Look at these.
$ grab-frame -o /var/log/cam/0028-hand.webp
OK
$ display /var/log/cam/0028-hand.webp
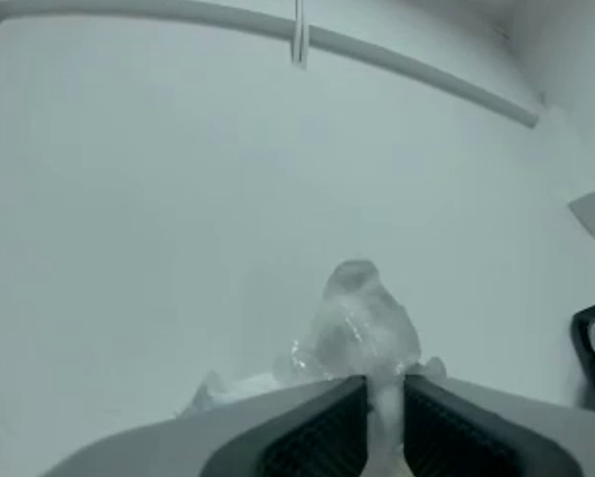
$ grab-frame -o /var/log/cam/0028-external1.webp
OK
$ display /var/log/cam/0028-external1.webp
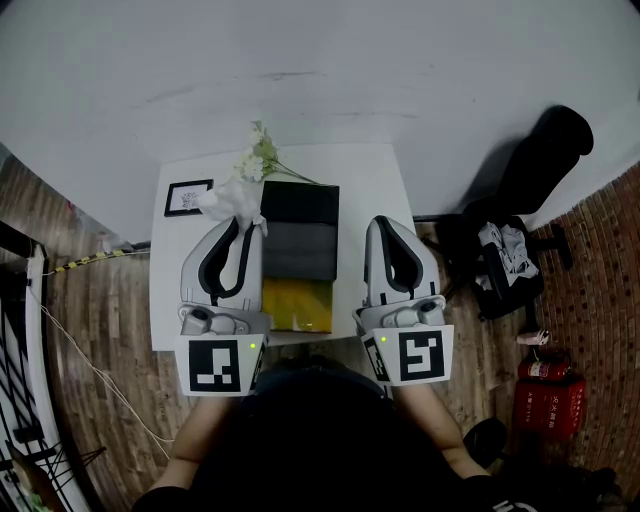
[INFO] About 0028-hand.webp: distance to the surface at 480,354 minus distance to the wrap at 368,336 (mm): 467
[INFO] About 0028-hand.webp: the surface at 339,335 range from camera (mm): 118
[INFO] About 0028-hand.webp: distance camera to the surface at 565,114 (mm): 1060
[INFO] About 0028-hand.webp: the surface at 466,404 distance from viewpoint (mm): 67
